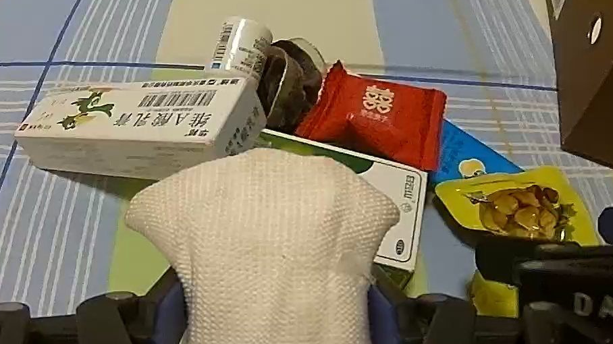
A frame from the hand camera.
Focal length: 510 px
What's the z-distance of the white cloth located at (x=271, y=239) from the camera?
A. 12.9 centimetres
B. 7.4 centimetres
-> A. 12.9 centimetres
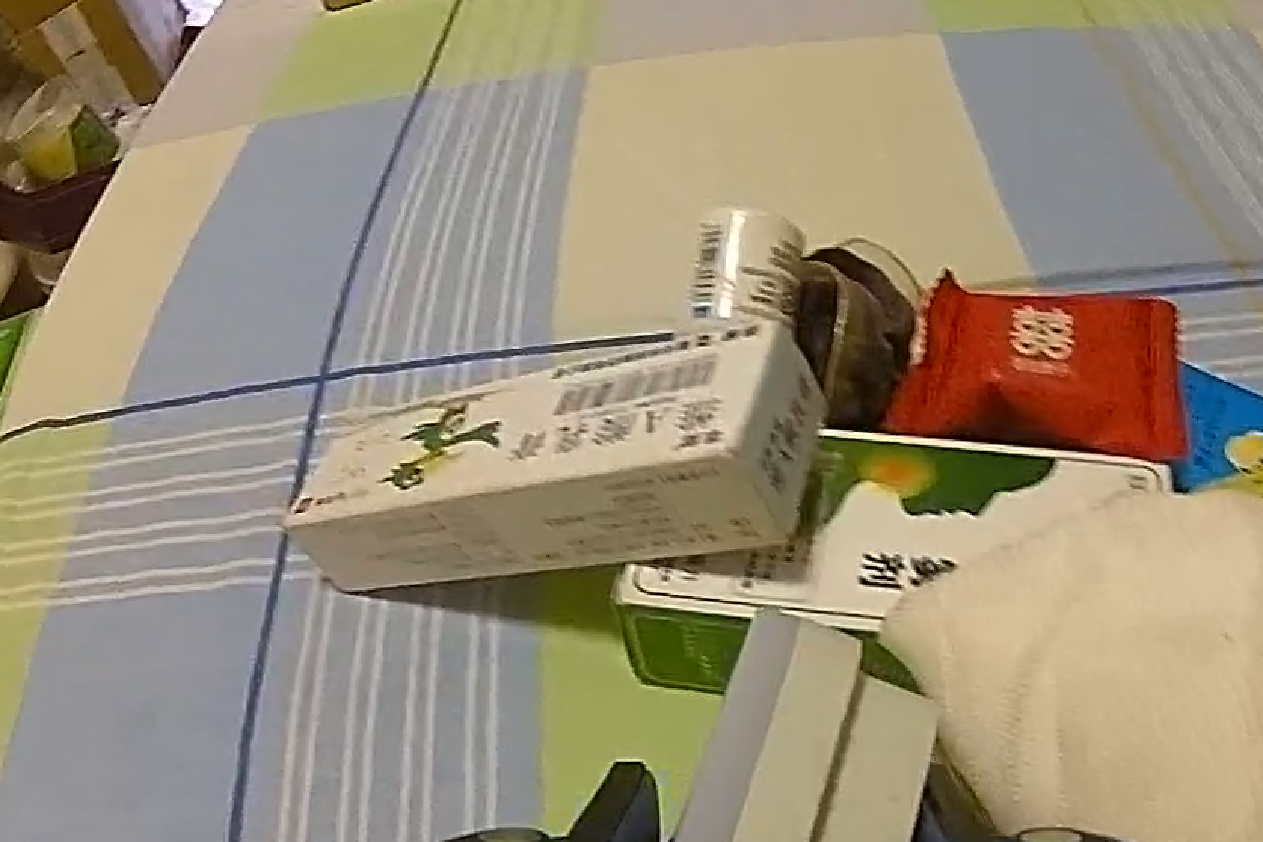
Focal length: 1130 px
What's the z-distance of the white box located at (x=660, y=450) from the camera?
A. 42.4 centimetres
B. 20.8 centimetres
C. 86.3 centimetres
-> B. 20.8 centimetres
